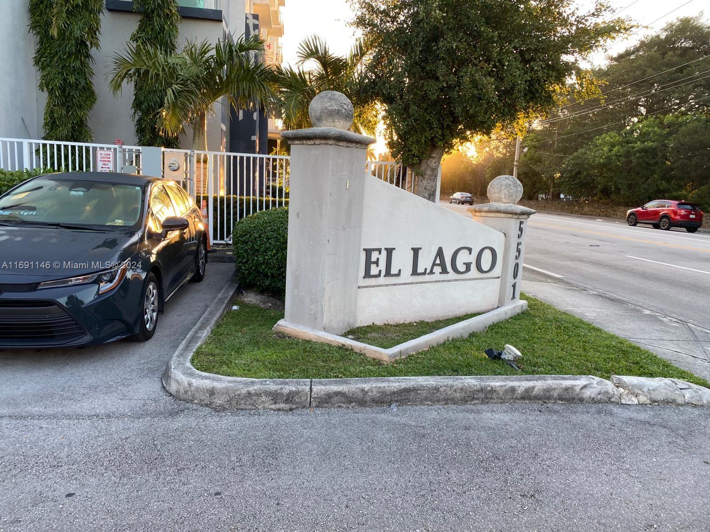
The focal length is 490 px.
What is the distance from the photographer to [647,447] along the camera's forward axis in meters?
3.48

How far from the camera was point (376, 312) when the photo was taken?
17.8 feet

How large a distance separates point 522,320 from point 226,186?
10.9m

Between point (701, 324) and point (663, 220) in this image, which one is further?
point (663, 220)

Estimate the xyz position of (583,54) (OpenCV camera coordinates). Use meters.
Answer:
(5.01, -4.65, 10.77)

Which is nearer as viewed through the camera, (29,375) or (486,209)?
(29,375)

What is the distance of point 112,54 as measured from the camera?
1333 centimetres

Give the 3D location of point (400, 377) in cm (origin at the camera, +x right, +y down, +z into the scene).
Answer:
(37, 92, 403)

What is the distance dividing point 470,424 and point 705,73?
41.9 m

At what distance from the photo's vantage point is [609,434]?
3.64 metres

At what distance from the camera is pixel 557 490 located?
115 inches

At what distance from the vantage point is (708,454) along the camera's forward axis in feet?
11.3

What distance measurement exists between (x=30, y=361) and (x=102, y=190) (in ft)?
6.60

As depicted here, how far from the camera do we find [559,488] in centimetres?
294

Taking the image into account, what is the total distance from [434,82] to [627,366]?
7.66m

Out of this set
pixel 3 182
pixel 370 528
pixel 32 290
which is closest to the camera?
pixel 370 528

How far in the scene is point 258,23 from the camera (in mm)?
24094

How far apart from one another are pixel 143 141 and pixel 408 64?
22.6 feet

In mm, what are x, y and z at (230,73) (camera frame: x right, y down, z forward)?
(-2831, -4360, 11125)

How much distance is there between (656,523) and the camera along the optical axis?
2.67m

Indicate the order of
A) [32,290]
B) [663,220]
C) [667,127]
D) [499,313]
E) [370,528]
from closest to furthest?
[370,528] → [32,290] → [499,313] → [663,220] → [667,127]

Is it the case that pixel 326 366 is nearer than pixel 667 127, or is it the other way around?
pixel 326 366

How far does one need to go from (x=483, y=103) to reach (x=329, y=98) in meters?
6.57
